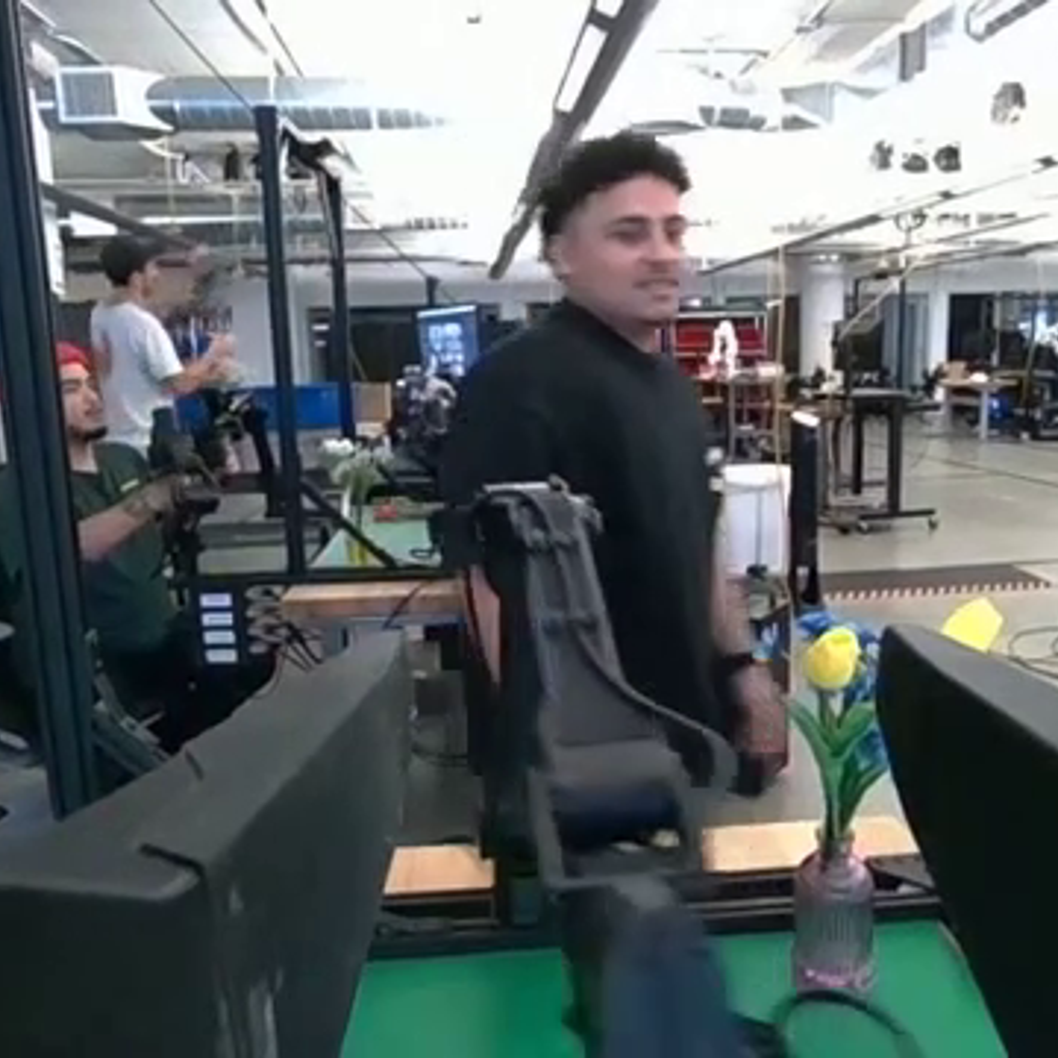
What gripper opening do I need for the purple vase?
0.058m.
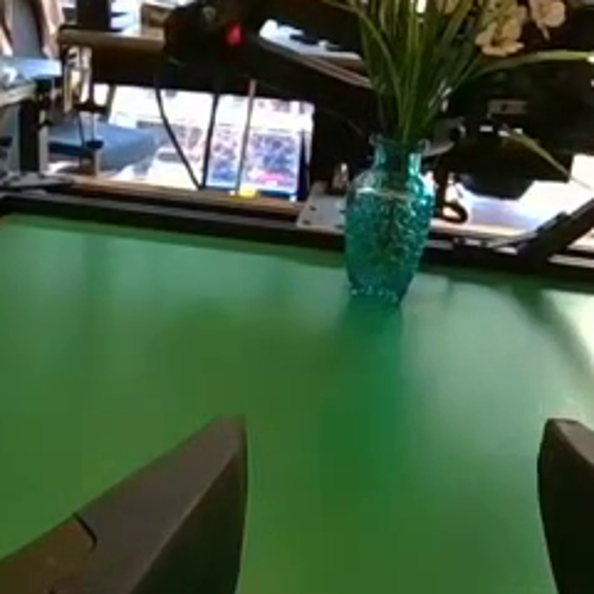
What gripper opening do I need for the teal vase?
0.067m.
